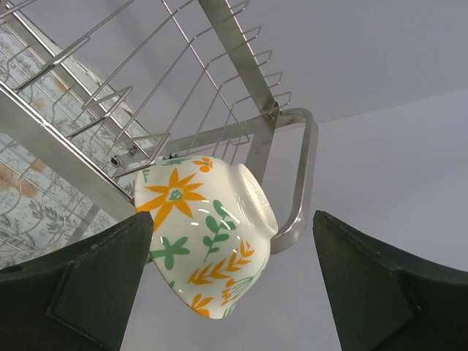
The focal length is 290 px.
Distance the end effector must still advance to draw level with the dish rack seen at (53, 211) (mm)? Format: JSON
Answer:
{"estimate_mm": 177}
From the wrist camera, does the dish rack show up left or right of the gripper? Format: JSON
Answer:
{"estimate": "left"}
